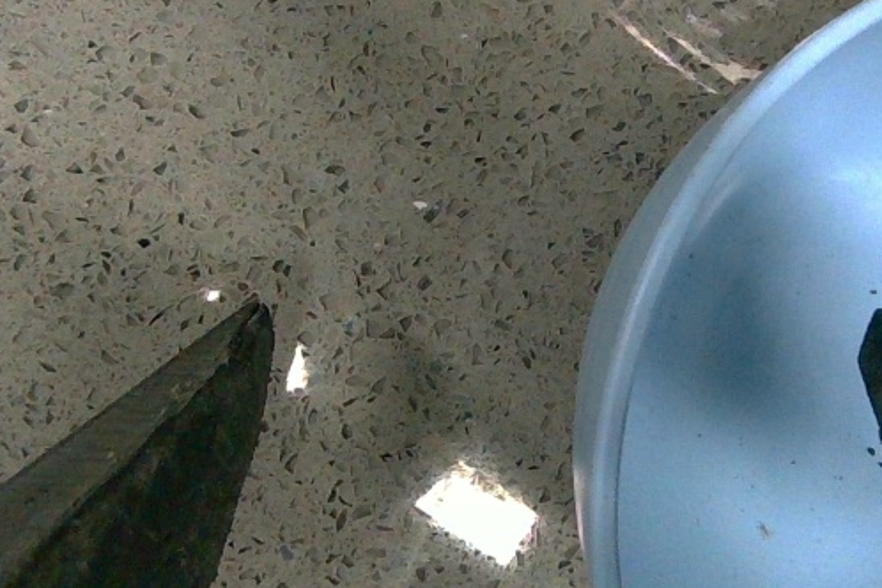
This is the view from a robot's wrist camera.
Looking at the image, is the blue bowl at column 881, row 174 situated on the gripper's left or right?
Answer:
right
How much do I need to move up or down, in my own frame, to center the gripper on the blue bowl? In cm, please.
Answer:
0.4 up
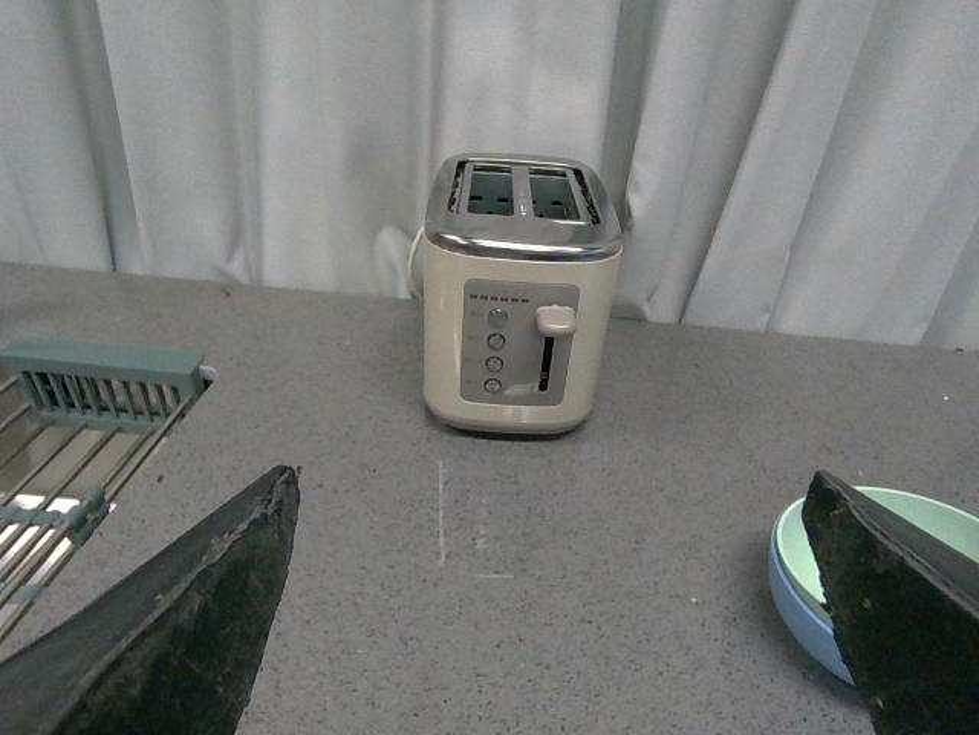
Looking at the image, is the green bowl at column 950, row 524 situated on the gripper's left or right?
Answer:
right
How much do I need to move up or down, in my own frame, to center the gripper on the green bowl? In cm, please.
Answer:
21.2 down
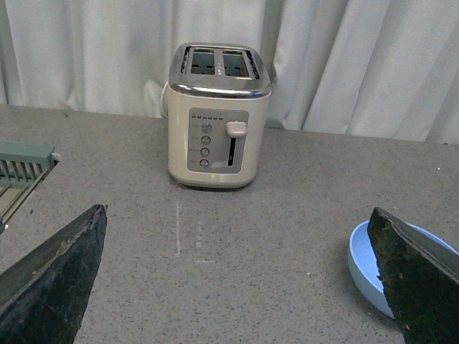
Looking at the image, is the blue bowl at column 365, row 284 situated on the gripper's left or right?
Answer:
right
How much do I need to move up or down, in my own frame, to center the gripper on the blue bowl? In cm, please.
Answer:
22.3 down
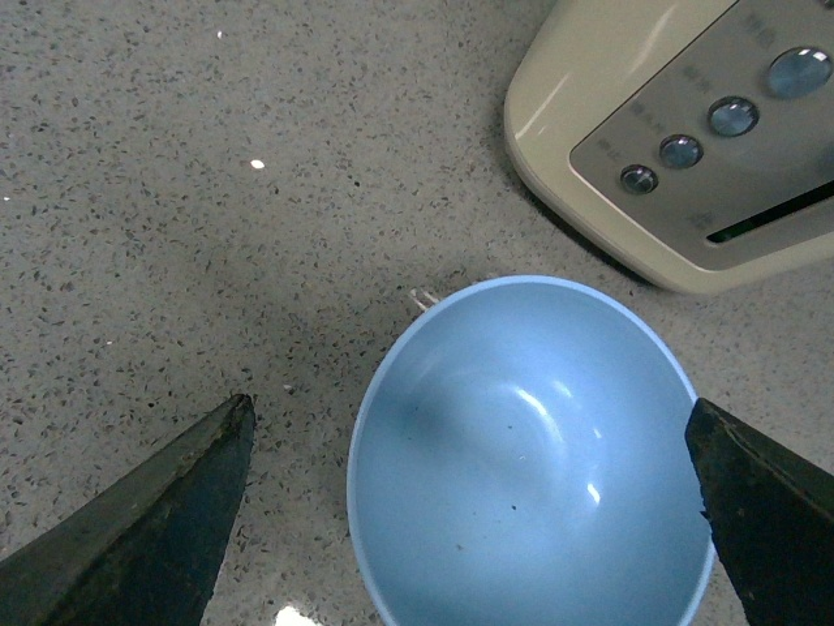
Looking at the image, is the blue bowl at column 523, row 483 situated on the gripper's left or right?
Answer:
right
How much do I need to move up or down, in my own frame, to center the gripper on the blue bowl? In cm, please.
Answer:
10.1 down
